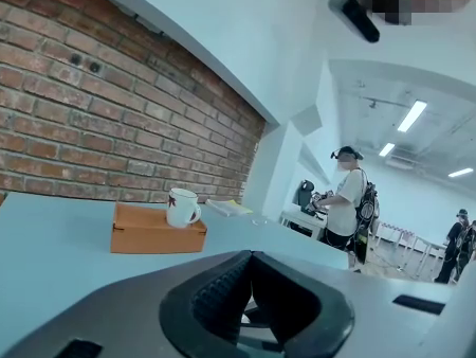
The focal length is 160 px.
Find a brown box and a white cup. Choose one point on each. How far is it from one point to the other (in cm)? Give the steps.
Brown box: at (157, 230), depth: about 33.6 cm
White cup: at (182, 207), depth: about 37.7 cm
Difference in the image plane: about 7.1 cm
Depth difference = 37.7 - 33.6 = 4.1 cm
Total distance = sqrt(difference in the image plane^2 + depth difference^2) = sqrt(7.1^2 + 4.1^2) = 8.2 cm
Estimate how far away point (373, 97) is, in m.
2.227
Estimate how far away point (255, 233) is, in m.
0.697
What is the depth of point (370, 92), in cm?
214.5
